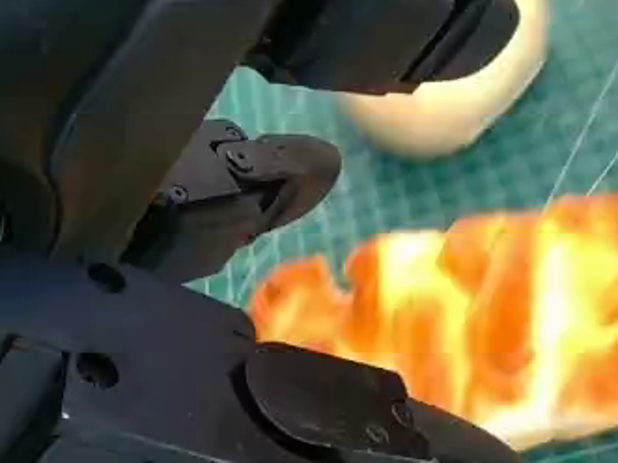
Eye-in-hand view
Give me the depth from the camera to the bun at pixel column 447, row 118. Approx. 0.245 m
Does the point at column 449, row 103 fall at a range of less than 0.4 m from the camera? Yes
